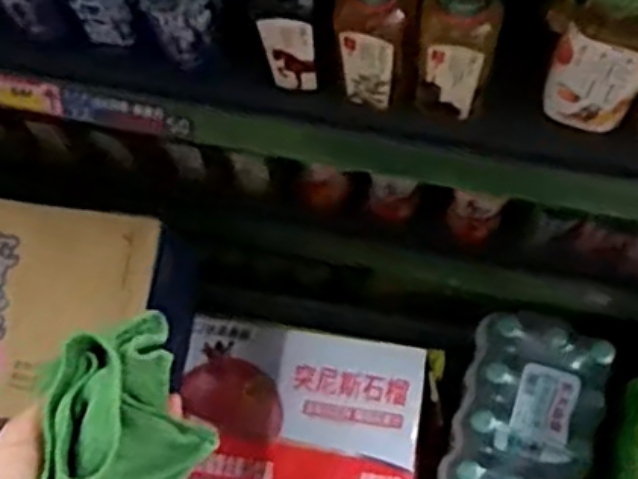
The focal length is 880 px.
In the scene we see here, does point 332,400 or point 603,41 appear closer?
point 603,41

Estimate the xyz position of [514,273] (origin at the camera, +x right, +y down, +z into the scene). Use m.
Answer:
(0.259, 0.045, 1.152)

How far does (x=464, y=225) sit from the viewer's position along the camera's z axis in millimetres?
1070

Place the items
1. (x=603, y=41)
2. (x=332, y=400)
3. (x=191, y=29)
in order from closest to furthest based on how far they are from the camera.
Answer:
(x=603, y=41) → (x=191, y=29) → (x=332, y=400)

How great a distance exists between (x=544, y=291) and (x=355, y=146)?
43.7cm

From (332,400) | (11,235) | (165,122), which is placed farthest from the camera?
(332,400)

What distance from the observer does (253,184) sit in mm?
1082

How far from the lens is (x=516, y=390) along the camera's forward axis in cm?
103.6

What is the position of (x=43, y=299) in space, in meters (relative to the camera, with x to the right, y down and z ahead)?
(-0.279, 0.061, 0.904)

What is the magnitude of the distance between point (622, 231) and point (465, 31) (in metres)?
0.44

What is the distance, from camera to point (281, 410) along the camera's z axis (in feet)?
3.60

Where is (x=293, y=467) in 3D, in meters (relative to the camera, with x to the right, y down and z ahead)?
(-0.030, 0.280, 1.078)

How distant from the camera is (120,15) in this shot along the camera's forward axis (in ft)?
2.39

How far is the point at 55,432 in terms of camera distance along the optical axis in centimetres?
45.5

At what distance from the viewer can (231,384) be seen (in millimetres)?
1112

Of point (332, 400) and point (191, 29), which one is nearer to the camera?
point (191, 29)

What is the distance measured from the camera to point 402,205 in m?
1.05

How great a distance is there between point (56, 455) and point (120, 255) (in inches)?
18.58

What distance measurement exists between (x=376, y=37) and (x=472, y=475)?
0.55 metres

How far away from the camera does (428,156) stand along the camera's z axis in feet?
2.82

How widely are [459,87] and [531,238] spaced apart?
381 millimetres
